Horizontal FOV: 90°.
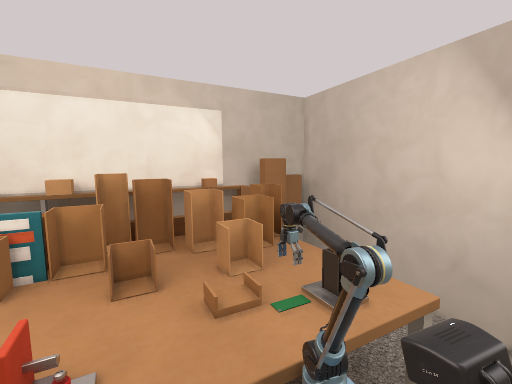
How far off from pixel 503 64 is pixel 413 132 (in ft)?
2.77

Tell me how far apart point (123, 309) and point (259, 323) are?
0.83 m

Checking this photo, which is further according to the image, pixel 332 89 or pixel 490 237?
pixel 332 89

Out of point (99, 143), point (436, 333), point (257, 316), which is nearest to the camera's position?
point (436, 333)

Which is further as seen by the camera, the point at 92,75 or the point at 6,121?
the point at 92,75

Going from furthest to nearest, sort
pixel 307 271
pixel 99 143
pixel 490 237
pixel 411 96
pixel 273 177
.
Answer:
pixel 273 177, pixel 99 143, pixel 411 96, pixel 490 237, pixel 307 271

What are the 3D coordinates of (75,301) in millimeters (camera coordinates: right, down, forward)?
(-1150, 698, 1626)

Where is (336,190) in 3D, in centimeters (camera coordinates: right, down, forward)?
(119.6, -2.2, 379.0)

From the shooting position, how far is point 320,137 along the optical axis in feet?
13.21

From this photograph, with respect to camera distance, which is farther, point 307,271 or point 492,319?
point 492,319

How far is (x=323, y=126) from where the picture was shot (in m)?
3.95

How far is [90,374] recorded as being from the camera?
102.2 cm

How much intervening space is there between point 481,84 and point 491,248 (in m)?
1.43

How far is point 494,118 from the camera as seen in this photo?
7.073ft

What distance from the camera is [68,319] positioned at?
1.44 m

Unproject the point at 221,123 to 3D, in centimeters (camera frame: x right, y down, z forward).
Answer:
(-49.4, -98.1, 365.3)

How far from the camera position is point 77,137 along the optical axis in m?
2.88

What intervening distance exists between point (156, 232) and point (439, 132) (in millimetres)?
3077

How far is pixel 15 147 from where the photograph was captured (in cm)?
264.3

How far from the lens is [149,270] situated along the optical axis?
1.96m

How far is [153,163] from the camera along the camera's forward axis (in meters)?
3.28

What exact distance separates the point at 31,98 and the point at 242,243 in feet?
8.79

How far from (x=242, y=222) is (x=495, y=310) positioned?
2335 mm
